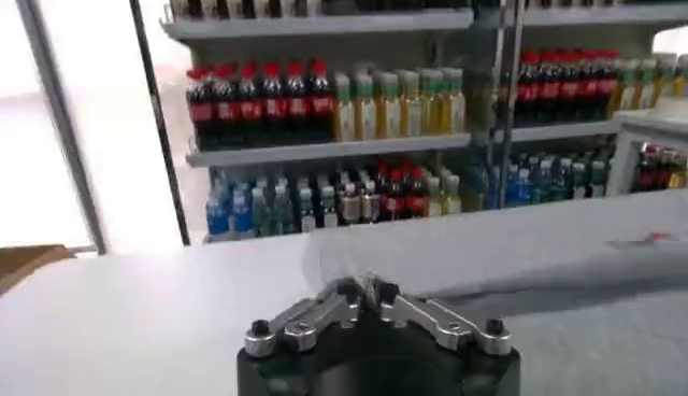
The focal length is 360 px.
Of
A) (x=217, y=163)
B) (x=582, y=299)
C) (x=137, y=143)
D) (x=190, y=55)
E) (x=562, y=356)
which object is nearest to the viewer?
(x=562, y=356)

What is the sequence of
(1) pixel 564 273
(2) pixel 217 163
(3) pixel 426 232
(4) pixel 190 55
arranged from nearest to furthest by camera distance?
(1) pixel 564 273 → (3) pixel 426 232 → (2) pixel 217 163 → (4) pixel 190 55

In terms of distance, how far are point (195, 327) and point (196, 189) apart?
117.8 cm

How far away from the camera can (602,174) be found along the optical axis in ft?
4.190

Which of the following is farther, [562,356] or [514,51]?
[514,51]

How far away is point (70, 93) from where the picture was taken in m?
1.506

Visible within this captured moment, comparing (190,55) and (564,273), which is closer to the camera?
(564,273)

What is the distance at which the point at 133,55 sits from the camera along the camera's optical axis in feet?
4.900

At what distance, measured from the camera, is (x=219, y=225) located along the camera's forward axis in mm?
1135

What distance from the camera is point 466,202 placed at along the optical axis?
124.3cm

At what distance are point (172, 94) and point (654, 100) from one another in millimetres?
1603

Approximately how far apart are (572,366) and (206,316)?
226mm

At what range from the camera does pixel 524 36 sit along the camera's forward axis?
1.397 meters

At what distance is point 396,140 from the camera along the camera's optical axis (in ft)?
3.663

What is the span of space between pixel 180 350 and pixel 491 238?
0.274m

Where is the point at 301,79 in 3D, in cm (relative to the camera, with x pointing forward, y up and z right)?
(105.7, 36.8, -13.0)

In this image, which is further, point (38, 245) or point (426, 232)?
point (38, 245)

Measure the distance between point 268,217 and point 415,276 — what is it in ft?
3.008

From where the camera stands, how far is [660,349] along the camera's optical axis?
200 mm

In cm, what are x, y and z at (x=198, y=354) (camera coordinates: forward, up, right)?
(21.2, -9.1, -8.8)

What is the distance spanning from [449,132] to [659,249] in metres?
0.894

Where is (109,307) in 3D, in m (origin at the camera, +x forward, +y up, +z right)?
(0.259, -0.077, -0.174)

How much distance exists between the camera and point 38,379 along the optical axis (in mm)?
200
